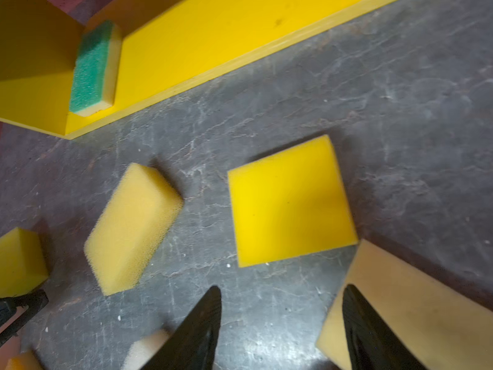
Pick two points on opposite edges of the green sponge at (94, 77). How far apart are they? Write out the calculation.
Real size ≈ 12.3 cm
Endpoints: (89, 115), (103, 22)
Size in pixels = √((103 - 89)² + (115 - 22)²) = 94 px
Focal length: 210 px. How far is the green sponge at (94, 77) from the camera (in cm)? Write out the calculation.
Distance = focal length · real size / size in pixels = 210 · 12.3 / 94 = 27.5 cm
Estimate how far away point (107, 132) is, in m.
0.30
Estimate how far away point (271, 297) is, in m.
0.16
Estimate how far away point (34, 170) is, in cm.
37.6
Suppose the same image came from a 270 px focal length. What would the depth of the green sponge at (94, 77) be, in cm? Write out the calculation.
Distance = focal length · real size / size in pixels = 270 · 12.3 / 94 = 35.3 cm
